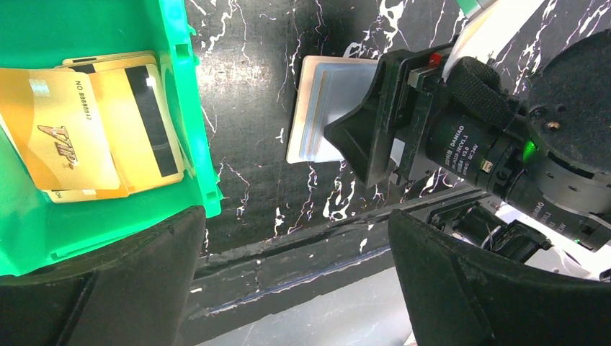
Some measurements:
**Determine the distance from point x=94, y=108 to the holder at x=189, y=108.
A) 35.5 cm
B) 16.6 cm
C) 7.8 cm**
C

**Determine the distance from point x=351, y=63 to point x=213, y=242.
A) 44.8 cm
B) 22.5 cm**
B

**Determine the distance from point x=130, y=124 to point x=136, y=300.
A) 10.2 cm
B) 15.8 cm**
B

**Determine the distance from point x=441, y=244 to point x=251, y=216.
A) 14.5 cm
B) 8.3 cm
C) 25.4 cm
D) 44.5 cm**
C

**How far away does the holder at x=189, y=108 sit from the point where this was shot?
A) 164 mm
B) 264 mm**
A

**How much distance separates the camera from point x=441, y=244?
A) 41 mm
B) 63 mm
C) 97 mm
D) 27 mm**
C

